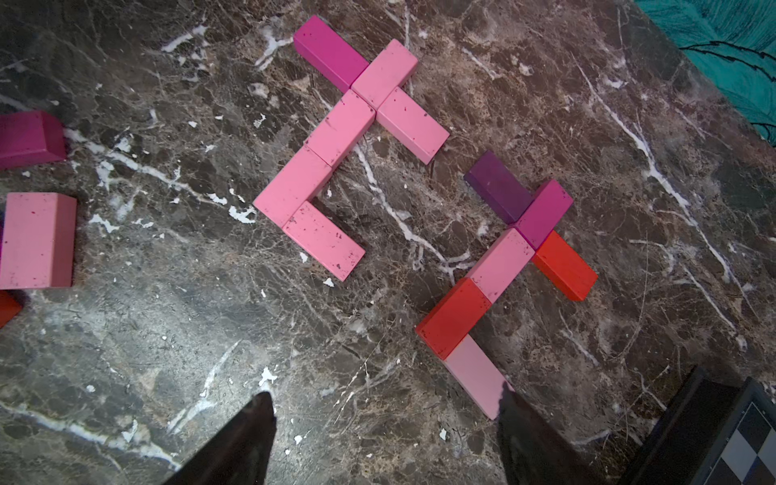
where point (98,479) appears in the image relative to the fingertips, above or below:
below
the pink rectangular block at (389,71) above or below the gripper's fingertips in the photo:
above
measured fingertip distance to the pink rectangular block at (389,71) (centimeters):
24.1
